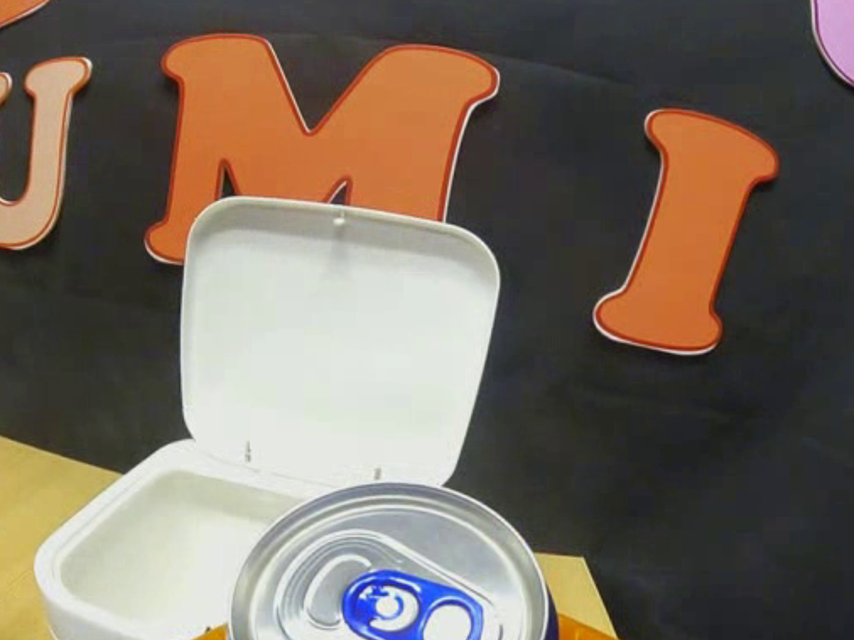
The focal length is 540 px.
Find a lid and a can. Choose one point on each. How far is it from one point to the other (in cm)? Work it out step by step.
Lid: at (336, 294), depth ≈ 29.2 cm
Can: at (389, 610), depth ≈ 9.2 cm
Offset in the image plane ≈ 10.6 cm
Depth offset = 29.2 − 9.2 = 20.0 cm
Total distance = √(offset in the image plane² + depth offset²) = √(10.6² + 20.0²) = 22.6 cm
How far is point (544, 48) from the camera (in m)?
0.388
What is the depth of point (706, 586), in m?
0.590
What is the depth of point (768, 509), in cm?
53.9
